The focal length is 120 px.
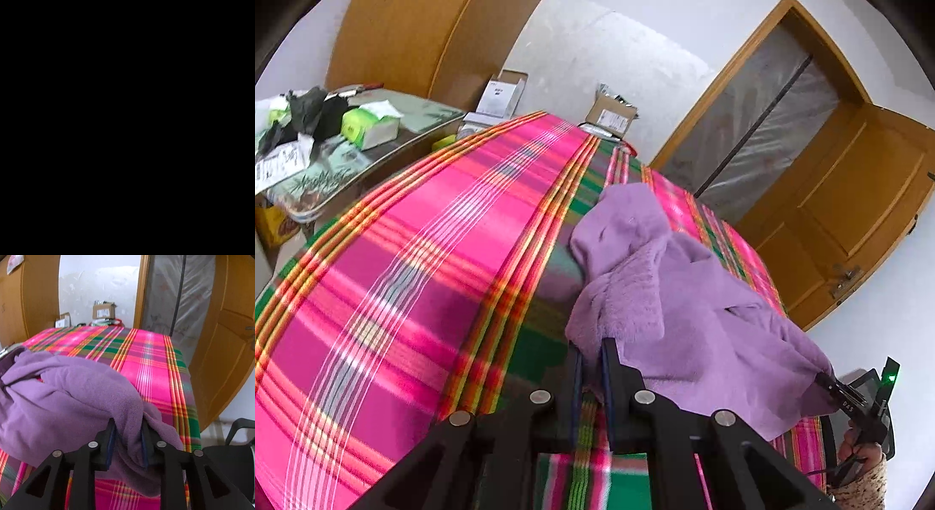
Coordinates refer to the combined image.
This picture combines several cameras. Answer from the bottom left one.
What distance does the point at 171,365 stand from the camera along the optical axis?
1.044 ft

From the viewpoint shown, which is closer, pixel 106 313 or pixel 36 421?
pixel 36 421

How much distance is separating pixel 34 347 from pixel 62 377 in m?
0.377

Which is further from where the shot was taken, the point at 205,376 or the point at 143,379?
the point at 205,376

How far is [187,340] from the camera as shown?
1416 mm

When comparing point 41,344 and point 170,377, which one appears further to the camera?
point 41,344

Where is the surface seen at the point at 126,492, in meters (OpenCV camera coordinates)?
(-0.001, 0.128, 0.098)

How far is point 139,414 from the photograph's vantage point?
0.109 metres

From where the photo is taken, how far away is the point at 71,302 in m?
1.080

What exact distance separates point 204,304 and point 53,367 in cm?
165.3

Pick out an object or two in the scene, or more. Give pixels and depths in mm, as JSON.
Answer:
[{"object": "garment", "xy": [61, 396], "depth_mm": 156}]

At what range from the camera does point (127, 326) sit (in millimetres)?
1195

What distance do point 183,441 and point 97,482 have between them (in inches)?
5.30

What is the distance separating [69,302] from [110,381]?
4.888ft

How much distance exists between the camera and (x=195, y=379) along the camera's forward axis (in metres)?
1.269

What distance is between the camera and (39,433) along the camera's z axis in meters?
0.112

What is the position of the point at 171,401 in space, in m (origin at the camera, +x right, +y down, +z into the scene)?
(0.085, 0.035, 0.218)

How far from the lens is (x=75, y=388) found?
159 millimetres
